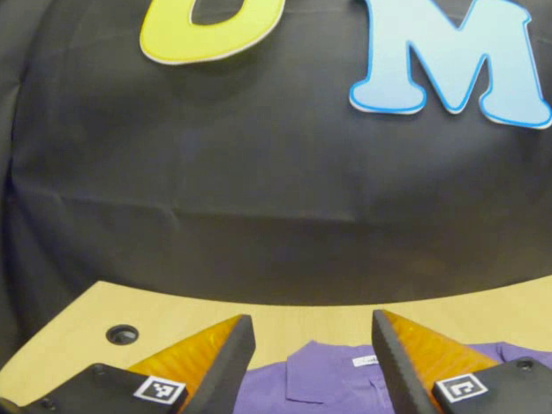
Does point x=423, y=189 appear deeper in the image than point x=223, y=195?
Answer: no
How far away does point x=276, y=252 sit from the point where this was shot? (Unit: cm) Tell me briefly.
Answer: Roughly 47.1 centimetres.
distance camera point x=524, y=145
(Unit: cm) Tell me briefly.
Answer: About 34.7 centimetres.
